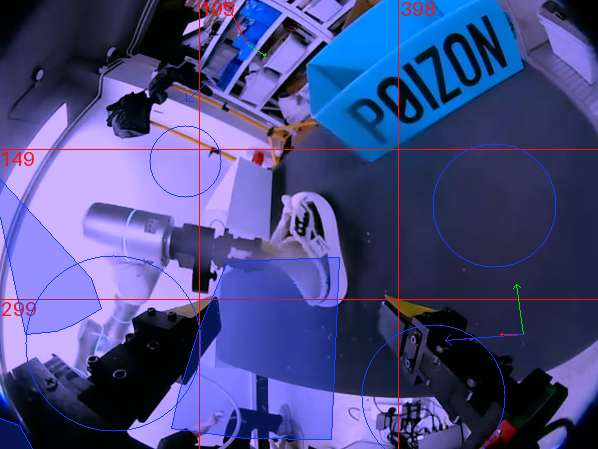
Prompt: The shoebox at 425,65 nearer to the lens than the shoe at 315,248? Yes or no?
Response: Yes.

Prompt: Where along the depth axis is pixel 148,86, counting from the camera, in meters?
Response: 1.400 metres.

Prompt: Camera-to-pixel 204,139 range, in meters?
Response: 2.226 metres.

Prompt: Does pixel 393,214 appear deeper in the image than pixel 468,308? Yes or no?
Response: Yes.

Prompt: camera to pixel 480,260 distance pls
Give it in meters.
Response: 0.198 metres.

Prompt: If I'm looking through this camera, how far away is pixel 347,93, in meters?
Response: 0.278 metres.

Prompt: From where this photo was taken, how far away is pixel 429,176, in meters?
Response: 0.293 metres.

